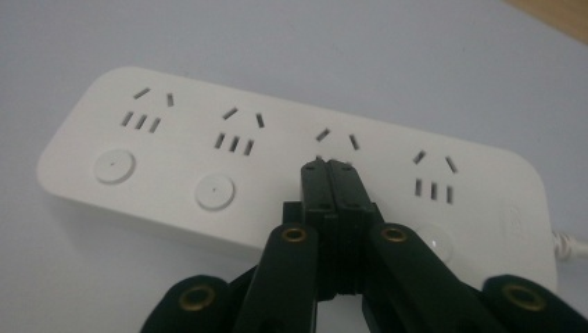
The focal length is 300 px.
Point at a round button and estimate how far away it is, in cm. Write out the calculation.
Location: (115, 163)
Edges: (94, 167), (133, 167)
Span in pixels = 133 - 94 = 39 px
True span ≈ 1.5 cm
Distance from the camera = focal length · true span / span in pixels = 300 · 1.5 / 39 = 11.5 cm
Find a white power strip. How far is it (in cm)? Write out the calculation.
Location: (180, 151)
Edges: (58, 131), (551, 241)
Span in pixels = √((551 - 58)² + (241 - 131)²) = 505 px
True span ≈ 20.1 cm
Distance from the camera = focal length · true span / span in pixels = 300 · 20.1 / 505 = 11.9 cm
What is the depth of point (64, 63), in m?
0.183
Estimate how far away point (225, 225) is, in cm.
11.1
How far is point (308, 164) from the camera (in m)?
0.099
